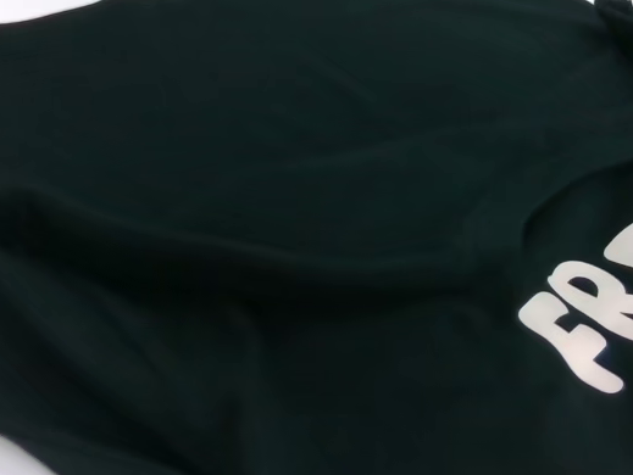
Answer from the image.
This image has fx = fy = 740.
[request] Checking: how far is pixel (39, 105) from my camera right now (meters)?
[reply] 0.364 m
[request] Checking: how far is pixel (426, 323) from my camera right now (meters)?
[reply] 0.275 m
[request] Checking: how far is pixel (173, 82) from my camera right now (meters)?
[reply] 0.397 m
[request] Checking: how far is pixel (438, 420) from my camera right now (meters)?
[reply] 0.241 m
[request] Checking: how far is pixel (320, 327) from my camera right now (meters)?
[reply] 0.270 m
